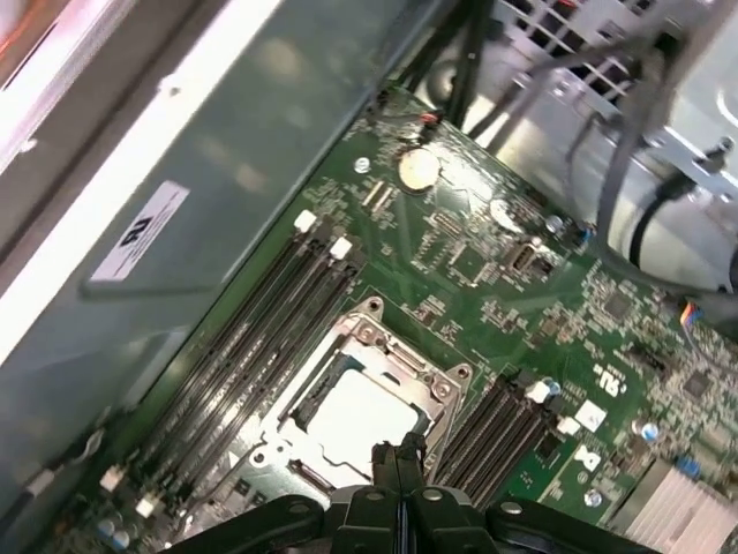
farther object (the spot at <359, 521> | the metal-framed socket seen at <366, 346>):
The metal-framed socket seen at <366, 346>.
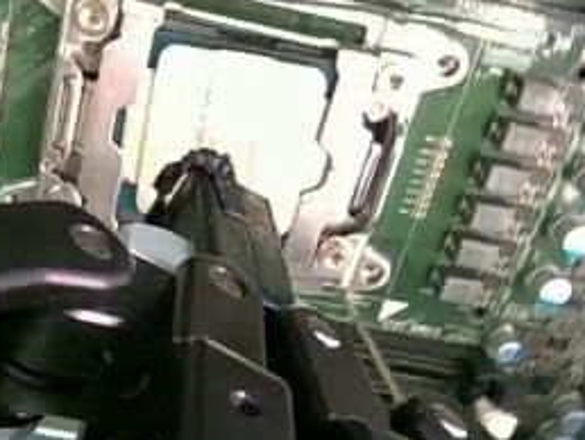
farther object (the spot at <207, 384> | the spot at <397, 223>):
The spot at <397, 223>.
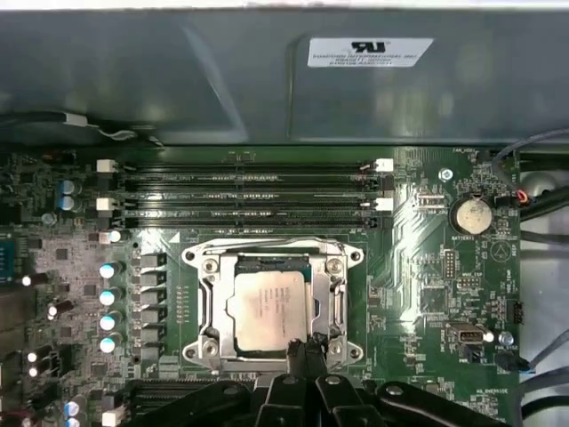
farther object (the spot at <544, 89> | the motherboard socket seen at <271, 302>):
The motherboard socket seen at <271, 302>.
